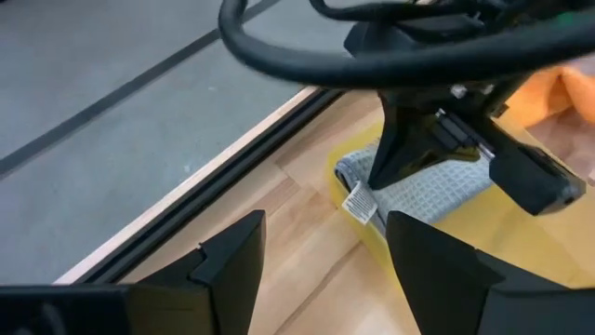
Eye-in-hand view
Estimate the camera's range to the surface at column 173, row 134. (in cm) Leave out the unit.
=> 134.0
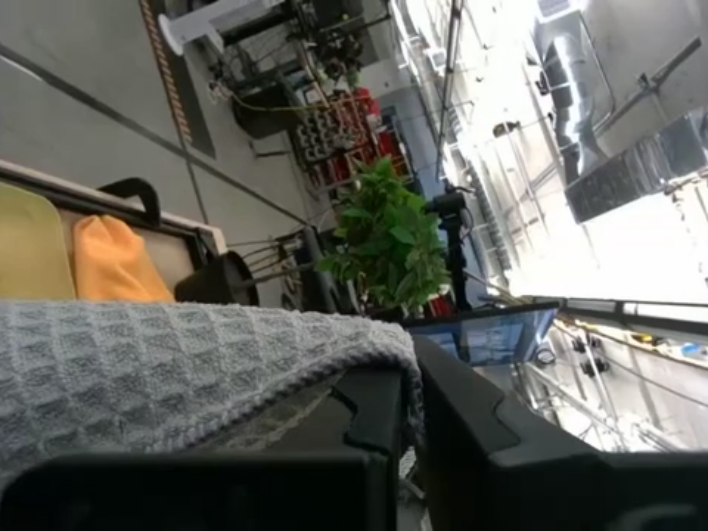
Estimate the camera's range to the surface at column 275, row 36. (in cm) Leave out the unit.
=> 342.6
